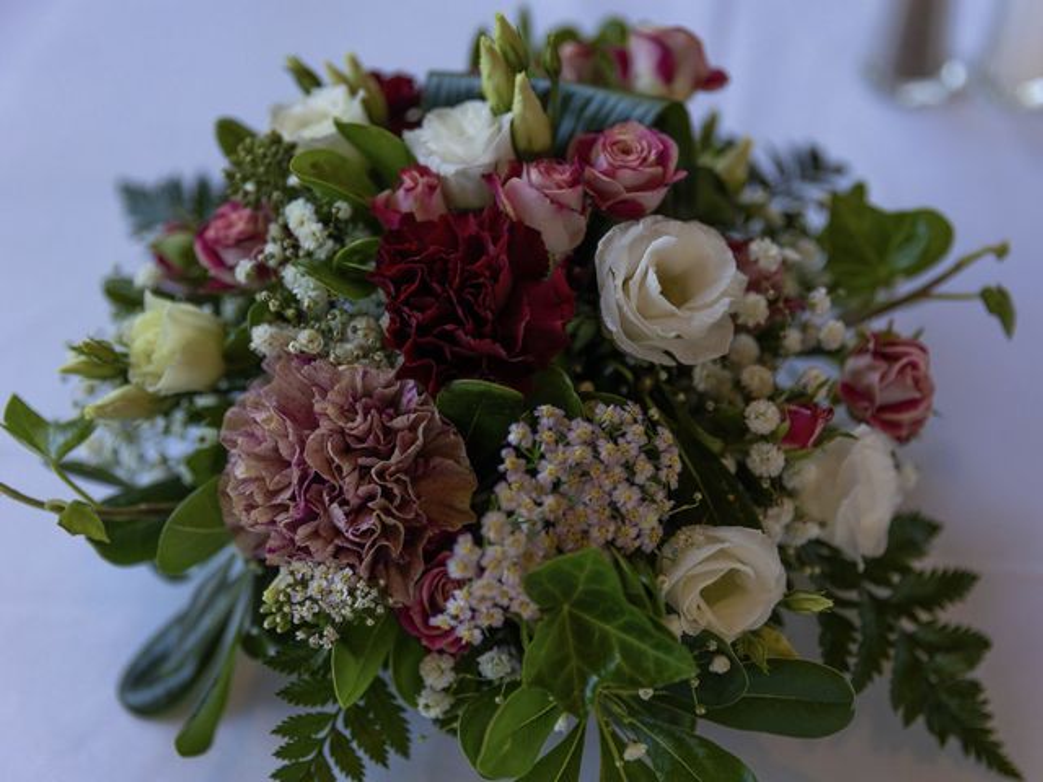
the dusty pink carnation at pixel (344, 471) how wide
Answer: 7.5 centimetres or so.
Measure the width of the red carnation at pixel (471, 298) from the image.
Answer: That'd be about 5.9 centimetres.
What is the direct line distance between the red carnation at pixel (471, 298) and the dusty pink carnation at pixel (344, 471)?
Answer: Straight line: 6.0 centimetres.
